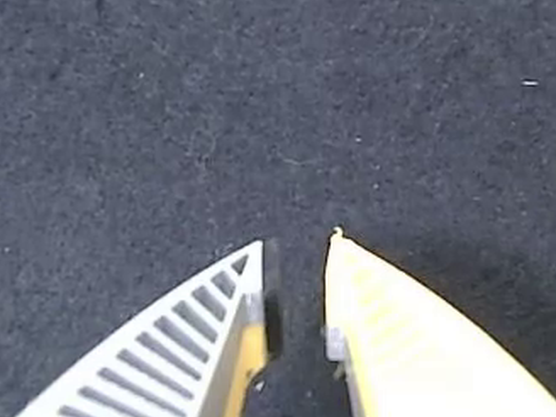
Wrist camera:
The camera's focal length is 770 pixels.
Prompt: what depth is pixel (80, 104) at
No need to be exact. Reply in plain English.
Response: Looking through the camera, pixel (80, 104) is about 0.15 meters away.

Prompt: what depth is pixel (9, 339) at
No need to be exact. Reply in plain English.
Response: Looking through the camera, pixel (9, 339) is about 0.15 meters away.

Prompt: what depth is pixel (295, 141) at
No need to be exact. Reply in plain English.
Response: Looking through the camera, pixel (295, 141) is about 0.15 meters away.

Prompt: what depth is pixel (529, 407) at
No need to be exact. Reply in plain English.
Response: Looking through the camera, pixel (529, 407) is about 0.09 meters away.

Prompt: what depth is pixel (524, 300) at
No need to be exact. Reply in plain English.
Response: Looking through the camera, pixel (524, 300) is about 0.14 meters away.

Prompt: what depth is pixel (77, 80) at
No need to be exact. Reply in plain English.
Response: Looking through the camera, pixel (77, 80) is about 0.15 meters away.

